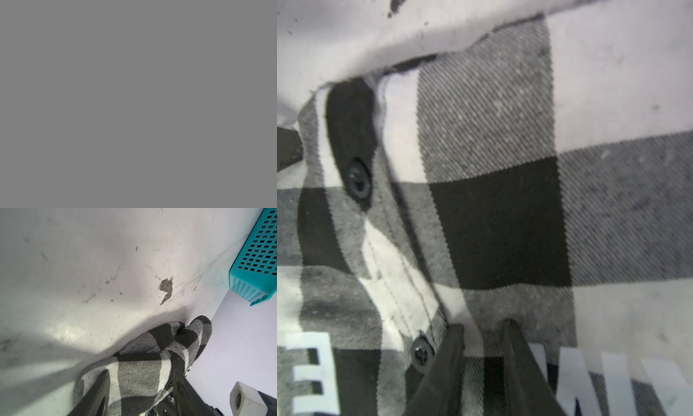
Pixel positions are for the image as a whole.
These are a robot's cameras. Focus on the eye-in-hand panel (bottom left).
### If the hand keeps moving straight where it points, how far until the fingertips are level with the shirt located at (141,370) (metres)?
0.011 m.

